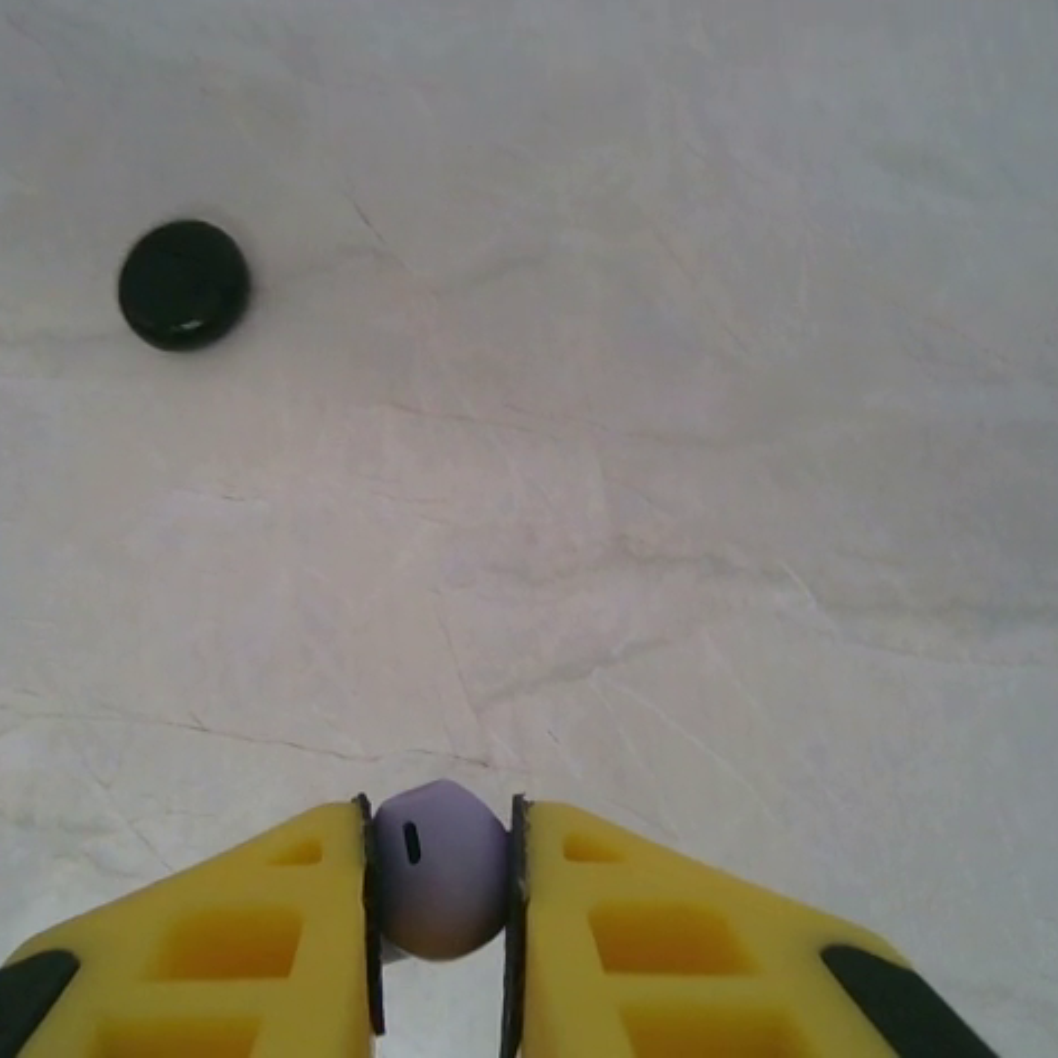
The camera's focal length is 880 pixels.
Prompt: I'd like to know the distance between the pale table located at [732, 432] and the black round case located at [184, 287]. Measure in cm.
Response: 19.7 cm.

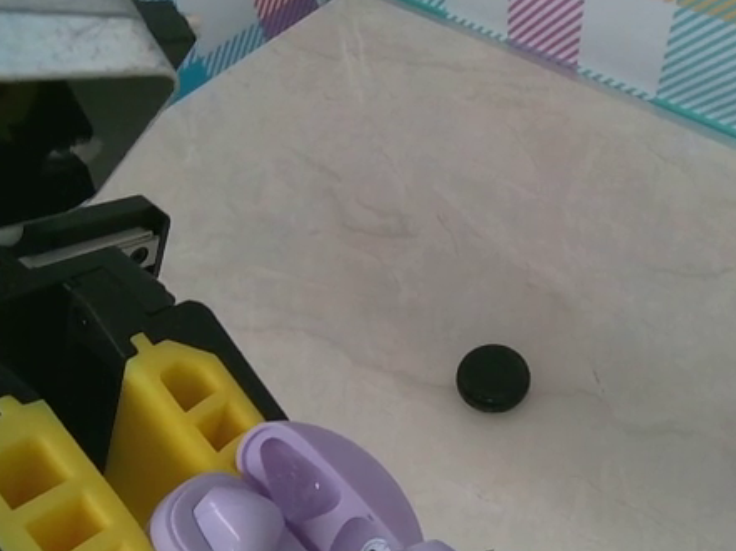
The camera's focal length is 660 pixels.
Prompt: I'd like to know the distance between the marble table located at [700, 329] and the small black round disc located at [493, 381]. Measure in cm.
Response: 15.5 cm.

